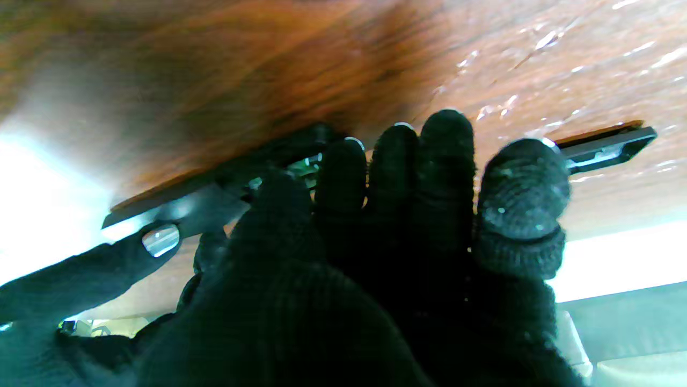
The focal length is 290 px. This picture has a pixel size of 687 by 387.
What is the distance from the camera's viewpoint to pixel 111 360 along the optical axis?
0.442 ft

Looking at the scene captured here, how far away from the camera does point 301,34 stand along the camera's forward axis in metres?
0.081

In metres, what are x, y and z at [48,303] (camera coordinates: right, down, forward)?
(-0.116, 0.044, 0.113)

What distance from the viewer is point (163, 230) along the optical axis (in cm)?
14.9

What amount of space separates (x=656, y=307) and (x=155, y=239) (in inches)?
23.01

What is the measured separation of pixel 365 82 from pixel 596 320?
518 mm

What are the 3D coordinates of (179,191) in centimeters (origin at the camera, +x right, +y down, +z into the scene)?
(-8.0, 0.0, 14.1)

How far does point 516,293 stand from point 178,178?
0.144 meters

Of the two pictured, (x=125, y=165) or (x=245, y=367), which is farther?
(x=125, y=165)

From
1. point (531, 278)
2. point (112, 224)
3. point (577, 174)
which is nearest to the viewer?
point (531, 278)

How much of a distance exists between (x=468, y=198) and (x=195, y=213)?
0.419 feet

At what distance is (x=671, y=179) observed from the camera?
221 mm

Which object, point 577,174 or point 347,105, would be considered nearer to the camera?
point 347,105

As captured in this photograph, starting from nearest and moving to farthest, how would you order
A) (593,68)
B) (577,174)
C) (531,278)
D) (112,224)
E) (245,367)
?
(245,367)
(531,278)
(593,68)
(112,224)
(577,174)

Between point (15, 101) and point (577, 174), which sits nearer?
point (15, 101)

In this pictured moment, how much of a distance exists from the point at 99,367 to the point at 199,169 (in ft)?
0.321

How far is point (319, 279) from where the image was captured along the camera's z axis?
6.4 cm

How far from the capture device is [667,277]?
1.273 feet

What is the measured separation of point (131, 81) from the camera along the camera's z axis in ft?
0.289

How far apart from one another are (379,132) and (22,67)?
0.113 meters

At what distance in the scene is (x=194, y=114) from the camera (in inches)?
4.13

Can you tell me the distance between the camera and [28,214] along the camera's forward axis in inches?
6.17

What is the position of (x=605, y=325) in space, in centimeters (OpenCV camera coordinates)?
(36.6, 18.8, 40.4)
